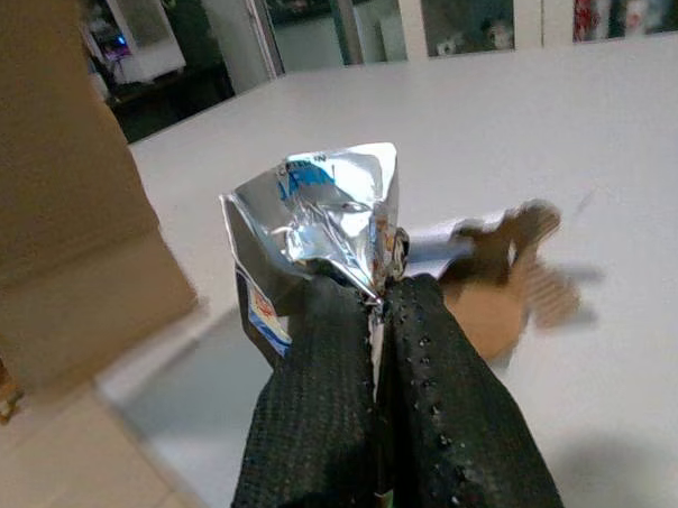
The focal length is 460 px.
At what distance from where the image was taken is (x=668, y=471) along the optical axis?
0.144 meters

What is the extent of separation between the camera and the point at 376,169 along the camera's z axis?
0.110 metres

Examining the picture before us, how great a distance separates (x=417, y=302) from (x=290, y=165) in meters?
0.050

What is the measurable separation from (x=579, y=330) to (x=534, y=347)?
22 mm

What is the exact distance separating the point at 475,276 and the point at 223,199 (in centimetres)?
16.5

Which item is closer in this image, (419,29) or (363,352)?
(363,352)

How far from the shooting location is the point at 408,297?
0.290ft

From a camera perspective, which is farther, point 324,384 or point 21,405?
point 21,405

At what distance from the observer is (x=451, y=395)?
0.061 m

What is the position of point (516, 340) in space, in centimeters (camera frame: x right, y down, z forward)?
(8.3, 4.0, 21.0)

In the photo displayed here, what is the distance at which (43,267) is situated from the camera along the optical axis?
22.5cm

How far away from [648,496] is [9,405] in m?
0.348

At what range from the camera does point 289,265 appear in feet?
0.346

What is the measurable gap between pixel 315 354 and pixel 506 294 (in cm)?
18.5

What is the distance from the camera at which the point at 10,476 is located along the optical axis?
0.240 metres

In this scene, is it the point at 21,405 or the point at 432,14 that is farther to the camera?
the point at 432,14

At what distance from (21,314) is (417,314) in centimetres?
22.1

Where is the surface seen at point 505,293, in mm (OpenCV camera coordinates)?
(85, 20, 229)

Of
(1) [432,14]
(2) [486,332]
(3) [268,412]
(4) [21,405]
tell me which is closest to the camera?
(3) [268,412]

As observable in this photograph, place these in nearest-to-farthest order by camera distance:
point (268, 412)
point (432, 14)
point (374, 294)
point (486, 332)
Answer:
point (268, 412) → point (374, 294) → point (486, 332) → point (432, 14)

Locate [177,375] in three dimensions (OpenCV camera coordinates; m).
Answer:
(-0.094, 0.071, 0.262)

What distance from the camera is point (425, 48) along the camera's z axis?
1026 mm

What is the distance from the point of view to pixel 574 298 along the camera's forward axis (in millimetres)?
218
